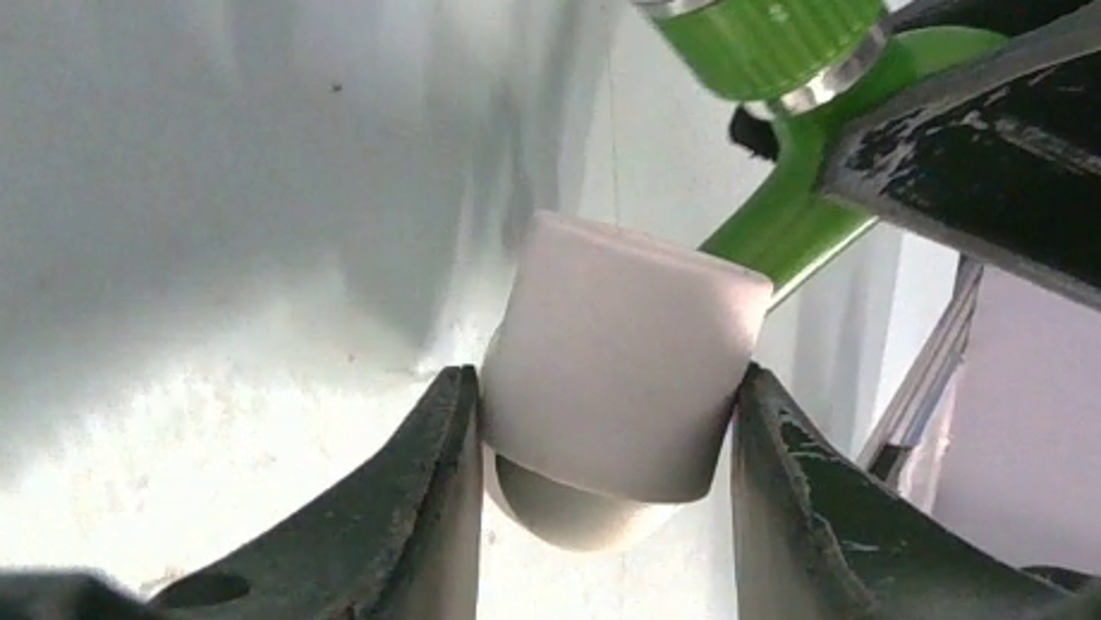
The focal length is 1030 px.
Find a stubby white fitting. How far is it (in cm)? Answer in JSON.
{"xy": [633, 319], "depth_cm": 12.5}
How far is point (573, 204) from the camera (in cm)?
20.6
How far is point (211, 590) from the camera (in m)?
0.073
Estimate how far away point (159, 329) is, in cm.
12.4
